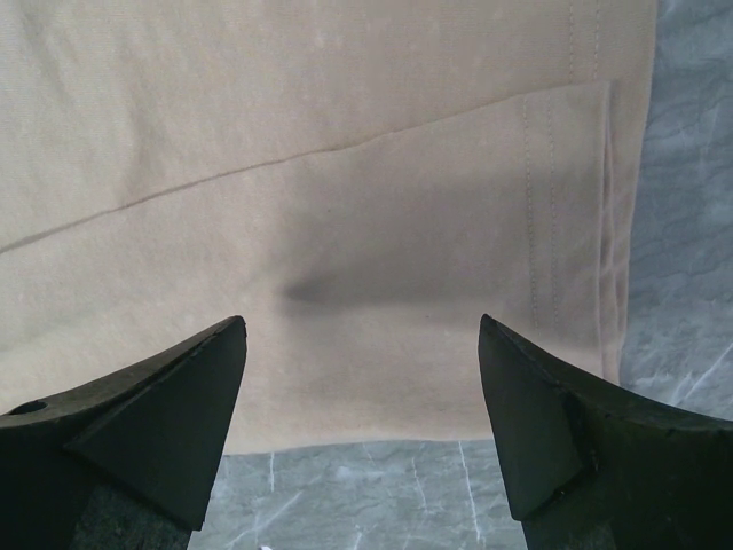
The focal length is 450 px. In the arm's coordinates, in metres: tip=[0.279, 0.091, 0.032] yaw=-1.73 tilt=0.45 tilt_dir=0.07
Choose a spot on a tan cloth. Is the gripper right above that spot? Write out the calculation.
Tan cloth: at (172, 203)
Spot straight below the gripper: (368, 297)
Error right in the image ~ -0.069 m
Error up in the image ~ 0.034 m
Image right, in the arm's axes = (cos(yaw), sin(yaw)) = (cos(-1.73), sin(-1.73)) = (-0.159, -0.987)
Image up, in the arm's axes = (-sin(yaw), cos(yaw)) = (0.987, -0.159)
Move = error right * image right + error up * image up = -0.069 * (-0.159, -0.987) + 0.034 * (0.987, -0.159) = (0.045, 0.063) m
Target = tip + move = (0.279, 0.091) + (0.045, 0.063) = (0.324, 0.154) m
Length of the move = sqrt(0.045**2 + 0.063**2) = 0.077 m
Lined up (within 0.02 m)? 0.077 >= 0.02, so no
